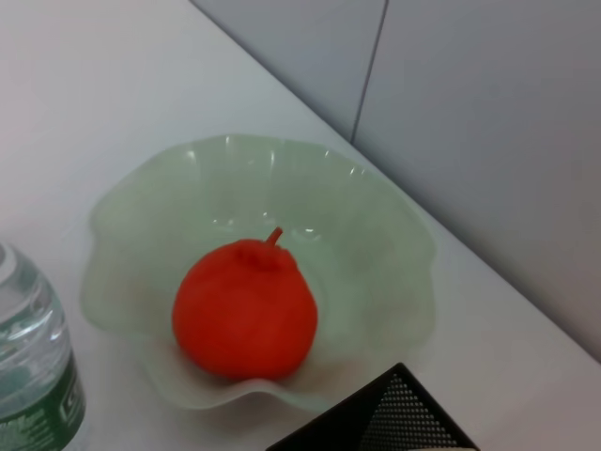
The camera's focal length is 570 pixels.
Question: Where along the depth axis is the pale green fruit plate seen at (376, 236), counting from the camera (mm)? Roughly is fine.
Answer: About 393 millimetres

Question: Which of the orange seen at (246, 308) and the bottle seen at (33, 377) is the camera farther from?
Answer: The orange

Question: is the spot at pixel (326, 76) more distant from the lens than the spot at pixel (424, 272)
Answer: Yes

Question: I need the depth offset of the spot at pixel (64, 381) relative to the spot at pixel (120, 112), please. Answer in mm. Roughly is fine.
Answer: About -257 millimetres

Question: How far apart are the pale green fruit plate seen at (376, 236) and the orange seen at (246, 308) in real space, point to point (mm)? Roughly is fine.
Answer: About 123 millimetres

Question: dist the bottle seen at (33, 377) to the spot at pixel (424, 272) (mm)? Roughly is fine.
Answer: About 228 millimetres

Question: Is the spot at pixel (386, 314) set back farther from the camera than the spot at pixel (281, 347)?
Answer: Yes

